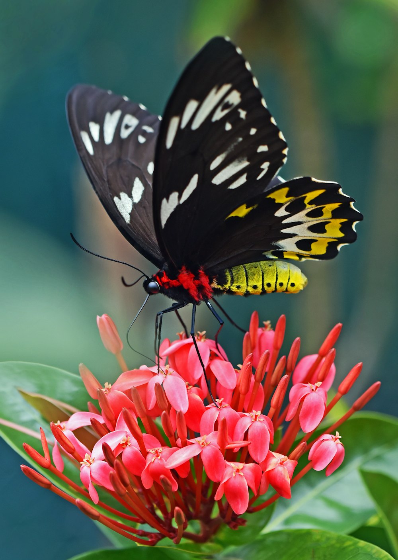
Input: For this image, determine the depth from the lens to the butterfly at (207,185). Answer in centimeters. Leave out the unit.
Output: 27.9
